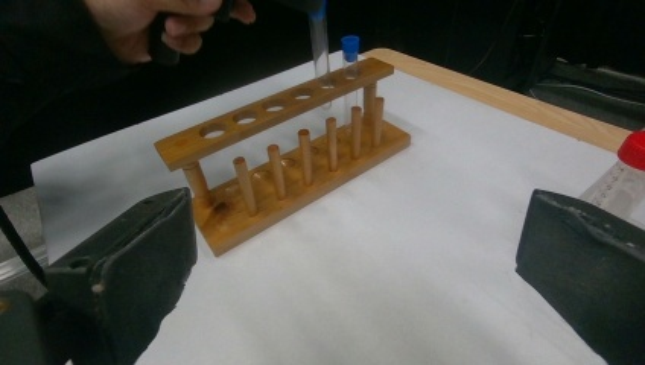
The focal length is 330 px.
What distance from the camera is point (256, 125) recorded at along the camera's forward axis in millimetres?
271

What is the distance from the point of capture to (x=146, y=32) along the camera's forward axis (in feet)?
0.87

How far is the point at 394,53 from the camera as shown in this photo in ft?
2.07

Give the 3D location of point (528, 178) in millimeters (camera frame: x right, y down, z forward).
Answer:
(204, -3, 325)

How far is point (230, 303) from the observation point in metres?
0.25

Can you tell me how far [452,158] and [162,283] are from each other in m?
0.34

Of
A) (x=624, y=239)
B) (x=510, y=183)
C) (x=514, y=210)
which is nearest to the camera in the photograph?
(x=624, y=239)

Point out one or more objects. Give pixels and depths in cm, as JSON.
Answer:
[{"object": "held tube", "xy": [320, 41], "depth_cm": 29.3}]

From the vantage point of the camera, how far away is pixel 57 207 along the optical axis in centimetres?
33.7

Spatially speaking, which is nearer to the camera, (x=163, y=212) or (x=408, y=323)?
(x=163, y=212)

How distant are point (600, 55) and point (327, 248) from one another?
2183 millimetres

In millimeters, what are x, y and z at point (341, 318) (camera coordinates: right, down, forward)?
(14, 96, 233)

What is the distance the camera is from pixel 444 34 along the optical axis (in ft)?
4.63

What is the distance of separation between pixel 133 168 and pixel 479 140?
0.40 metres

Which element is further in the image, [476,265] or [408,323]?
[476,265]

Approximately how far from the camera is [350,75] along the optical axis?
0.33 m

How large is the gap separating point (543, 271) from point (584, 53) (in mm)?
2292

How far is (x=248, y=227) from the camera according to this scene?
283 millimetres
